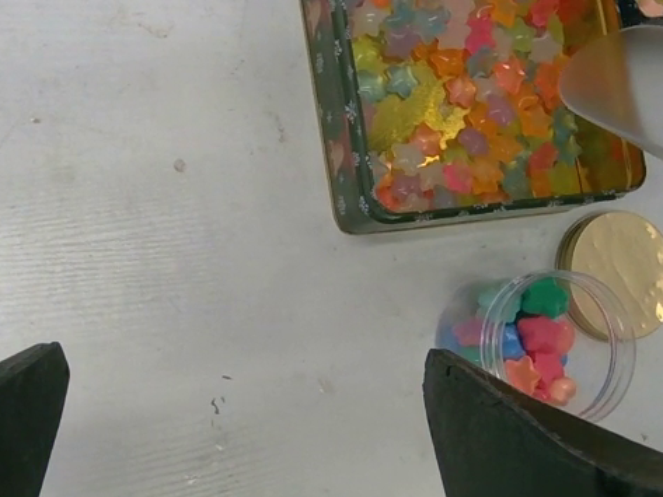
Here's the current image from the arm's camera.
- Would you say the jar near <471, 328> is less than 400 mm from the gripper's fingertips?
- yes
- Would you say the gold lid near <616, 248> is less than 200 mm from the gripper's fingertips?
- no
